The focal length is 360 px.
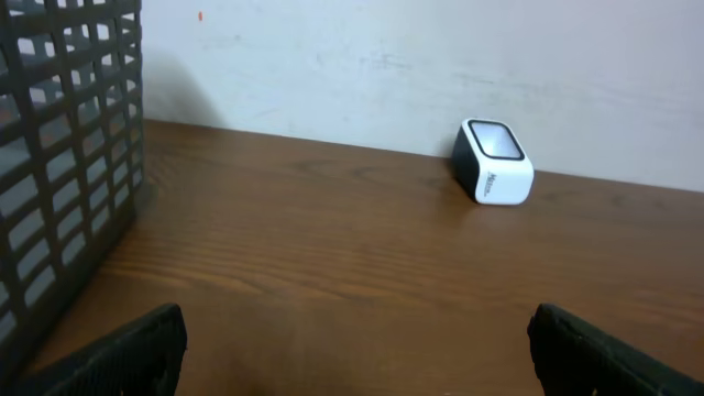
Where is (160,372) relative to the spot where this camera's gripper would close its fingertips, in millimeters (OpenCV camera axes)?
(-47, 9, -8)

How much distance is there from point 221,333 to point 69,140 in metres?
0.17

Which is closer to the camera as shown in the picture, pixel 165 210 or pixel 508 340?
pixel 508 340

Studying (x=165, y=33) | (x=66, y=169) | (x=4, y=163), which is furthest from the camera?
(x=165, y=33)

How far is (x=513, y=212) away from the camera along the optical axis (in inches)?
20.08

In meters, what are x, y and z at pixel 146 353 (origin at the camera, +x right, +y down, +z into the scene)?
(-0.048, 0.036, 0.082)

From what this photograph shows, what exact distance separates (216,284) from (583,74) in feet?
2.04

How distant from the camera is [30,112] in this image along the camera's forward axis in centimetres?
19.8

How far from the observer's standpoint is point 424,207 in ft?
1.59

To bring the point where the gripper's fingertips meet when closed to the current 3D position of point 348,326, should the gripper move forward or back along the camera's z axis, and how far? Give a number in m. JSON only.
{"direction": "forward", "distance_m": 0.208}

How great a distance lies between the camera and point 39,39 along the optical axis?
0.20 m

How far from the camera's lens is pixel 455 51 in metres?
0.55

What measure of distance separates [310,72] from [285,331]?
41.3cm

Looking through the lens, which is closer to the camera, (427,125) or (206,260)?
(206,260)

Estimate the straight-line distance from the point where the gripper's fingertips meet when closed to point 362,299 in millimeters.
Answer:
243

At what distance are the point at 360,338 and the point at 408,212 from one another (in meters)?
0.21

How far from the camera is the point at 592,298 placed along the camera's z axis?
0.38 metres

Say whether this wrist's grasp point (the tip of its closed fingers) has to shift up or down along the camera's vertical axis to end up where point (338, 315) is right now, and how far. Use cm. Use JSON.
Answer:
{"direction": "down", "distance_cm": 6.7}

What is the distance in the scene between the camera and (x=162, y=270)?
32.3 centimetres

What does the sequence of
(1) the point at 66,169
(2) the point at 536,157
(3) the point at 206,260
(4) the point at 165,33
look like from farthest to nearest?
(2) the point at 536,157, (4) the point at 165,33, (3) the point at 206,260, (1) the point at 66,169

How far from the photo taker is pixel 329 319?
0.31 meters

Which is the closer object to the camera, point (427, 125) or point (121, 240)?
point (121, 240)

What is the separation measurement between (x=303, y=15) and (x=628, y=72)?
0.53 m

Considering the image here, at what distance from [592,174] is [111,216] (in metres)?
0.77

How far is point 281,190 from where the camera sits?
0.47 meters

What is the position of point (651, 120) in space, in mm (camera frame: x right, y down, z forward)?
(521, -138, 620)

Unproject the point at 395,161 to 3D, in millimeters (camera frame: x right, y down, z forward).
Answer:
(68, -63, 597)
